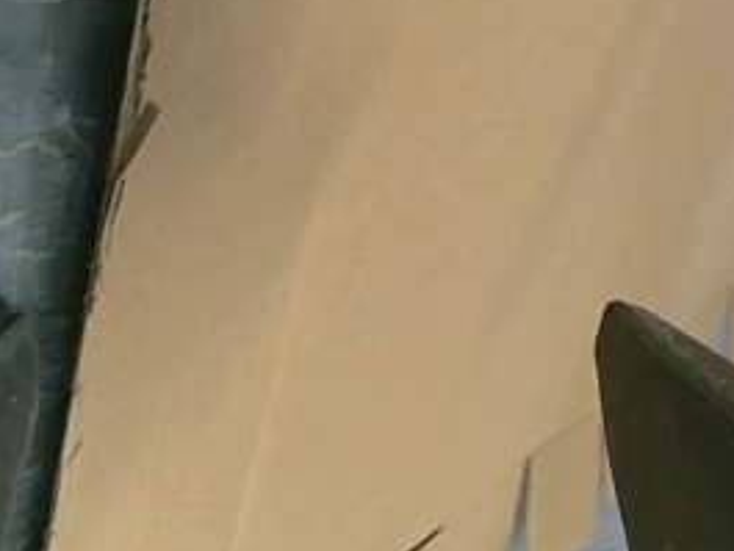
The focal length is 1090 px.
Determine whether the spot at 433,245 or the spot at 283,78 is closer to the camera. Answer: The spot at 283,78 is closest.
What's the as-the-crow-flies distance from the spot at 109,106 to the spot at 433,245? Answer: Close to 4.4 inches.
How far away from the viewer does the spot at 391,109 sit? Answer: It's 7.8 inches away.
